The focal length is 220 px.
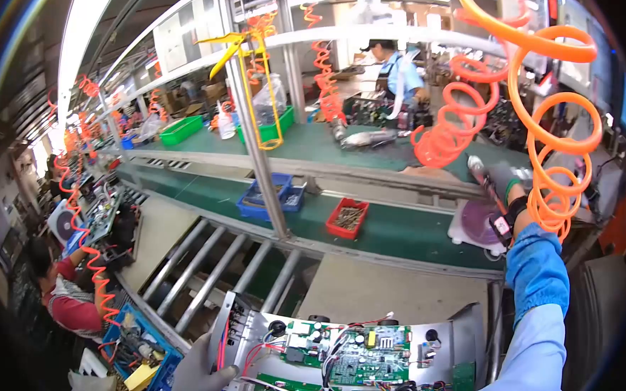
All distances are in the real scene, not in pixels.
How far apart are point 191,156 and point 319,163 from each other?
0.70 m

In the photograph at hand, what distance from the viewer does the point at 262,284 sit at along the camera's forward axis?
4.096 ft

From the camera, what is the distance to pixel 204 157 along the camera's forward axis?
37.40 inches

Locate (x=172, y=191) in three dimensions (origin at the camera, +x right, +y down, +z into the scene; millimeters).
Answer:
(-1091, -24, 1440)

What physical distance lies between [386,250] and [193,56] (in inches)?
60.32

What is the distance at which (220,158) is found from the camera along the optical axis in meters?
0.94

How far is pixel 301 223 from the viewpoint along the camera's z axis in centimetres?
107.1

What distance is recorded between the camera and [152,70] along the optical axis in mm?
1180

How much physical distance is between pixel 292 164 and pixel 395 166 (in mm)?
321

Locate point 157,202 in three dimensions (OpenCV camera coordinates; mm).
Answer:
(-1114, 57, 1280)

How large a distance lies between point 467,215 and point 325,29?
3.032 feet

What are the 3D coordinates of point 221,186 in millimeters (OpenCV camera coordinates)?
(-712, -67, 1590)

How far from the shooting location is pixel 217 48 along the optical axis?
18.54 inches

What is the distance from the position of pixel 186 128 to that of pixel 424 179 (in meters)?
1.22

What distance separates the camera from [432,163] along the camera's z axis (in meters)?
0.43

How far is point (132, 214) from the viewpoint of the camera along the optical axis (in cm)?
105.7

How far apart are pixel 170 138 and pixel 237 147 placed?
0.49 m

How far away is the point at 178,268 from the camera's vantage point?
0.98m
